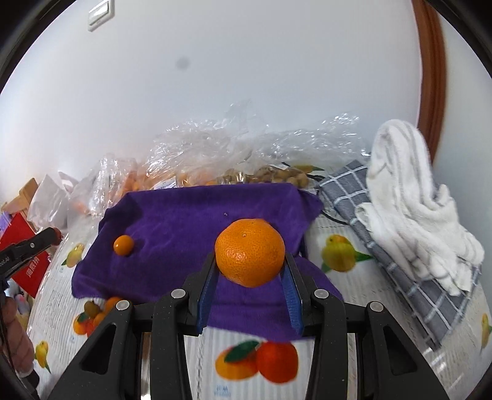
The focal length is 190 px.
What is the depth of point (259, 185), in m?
0.305
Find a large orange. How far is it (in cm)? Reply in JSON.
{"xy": [250, 249], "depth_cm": 9.6}
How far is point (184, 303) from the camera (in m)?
0.071
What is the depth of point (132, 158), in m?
0.371
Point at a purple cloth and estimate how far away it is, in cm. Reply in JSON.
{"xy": [175, 227], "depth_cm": 29.5}
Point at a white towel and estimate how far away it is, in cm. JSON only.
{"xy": [410, 218], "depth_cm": 17.4}
